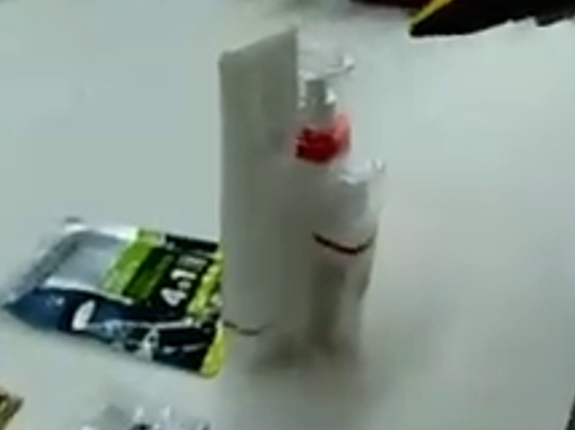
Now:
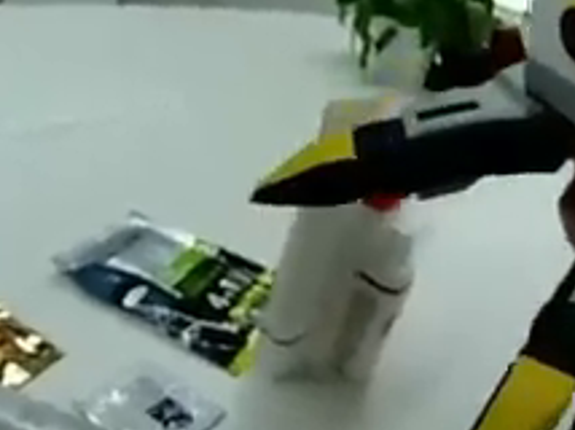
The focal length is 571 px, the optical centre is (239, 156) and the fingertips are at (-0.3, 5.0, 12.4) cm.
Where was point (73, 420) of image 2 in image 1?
out of view
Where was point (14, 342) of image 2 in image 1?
out of view
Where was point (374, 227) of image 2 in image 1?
[320, 182]
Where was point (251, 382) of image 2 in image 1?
[227, 382]
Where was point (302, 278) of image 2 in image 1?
[254, 257]
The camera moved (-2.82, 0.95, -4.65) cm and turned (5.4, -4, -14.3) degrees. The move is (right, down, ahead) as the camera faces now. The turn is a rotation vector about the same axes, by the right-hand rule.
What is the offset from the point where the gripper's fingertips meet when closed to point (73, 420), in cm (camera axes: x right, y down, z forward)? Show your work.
Match in image 1: out of view, so can't triangulate
Estimated depth ≈ 25.5 cm
Right of the camera ≈ -8.3 cm
Down from the camera ≈ 13.2 cm
From the fingertips = (right, down, depth) - fingertips = (-8.3, 13.2, 25.5) - (-0.3, 5.0, 12.4) = (-8.0, 8.2, 13.1) cm
If I closed now, would that point be between the fingertips? no
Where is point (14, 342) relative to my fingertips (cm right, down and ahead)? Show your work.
Match in image 1: out of view, so can't triangulate
Estimated depth ≈ 32.1 cm
Right of the camera ≈ -14.0 cm
Down from the camera ≈ 11.5 cm
From the fingertips = (right, down, depth) - fingertips = (-14.0, 11.5, 32.1) - (-0.3, 5.0, 12.4) = (-13.7, 6.5, 19.7) cm
If I closed now, would that point be between the fingertips? no
